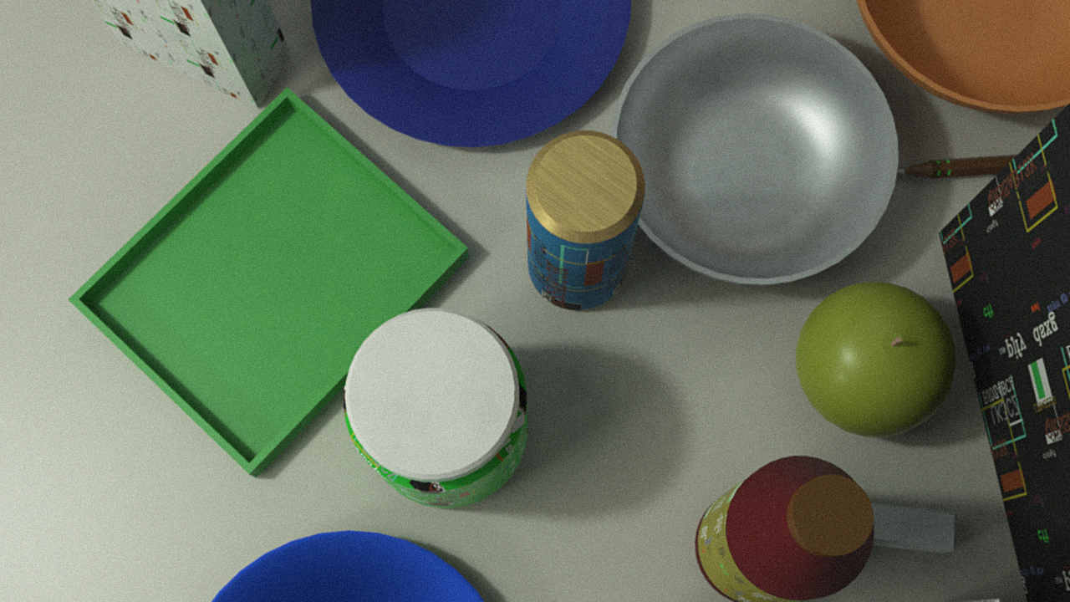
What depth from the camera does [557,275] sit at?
64.2 centimetres

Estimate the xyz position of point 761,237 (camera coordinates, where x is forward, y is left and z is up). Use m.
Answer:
(0.711, -0.122, 0.035)

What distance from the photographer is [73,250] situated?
0.714 meters

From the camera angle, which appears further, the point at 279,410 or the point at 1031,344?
the point at 279,410

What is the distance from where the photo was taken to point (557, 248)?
59.8 cm

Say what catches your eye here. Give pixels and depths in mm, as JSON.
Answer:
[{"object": "block", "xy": [914, 528], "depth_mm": 653}, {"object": "can", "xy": [582, 217], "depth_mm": 578}]

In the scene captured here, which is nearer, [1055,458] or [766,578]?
[766,578]

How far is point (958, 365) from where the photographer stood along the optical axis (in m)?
0.698

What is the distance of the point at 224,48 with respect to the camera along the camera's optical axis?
0.658m

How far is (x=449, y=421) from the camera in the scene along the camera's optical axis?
58.0 centimetres

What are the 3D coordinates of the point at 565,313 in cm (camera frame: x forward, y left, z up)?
(70.6, -1.6, -0.6)

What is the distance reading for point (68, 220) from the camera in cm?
71.9

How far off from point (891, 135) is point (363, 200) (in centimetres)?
28.2

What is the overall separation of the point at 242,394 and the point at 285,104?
161 mm

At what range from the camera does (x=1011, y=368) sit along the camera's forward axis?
643 millimetres

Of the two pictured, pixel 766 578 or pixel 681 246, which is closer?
pixel 766 578

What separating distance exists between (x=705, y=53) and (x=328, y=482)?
306 millimetres

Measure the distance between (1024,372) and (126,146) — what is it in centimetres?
48.5
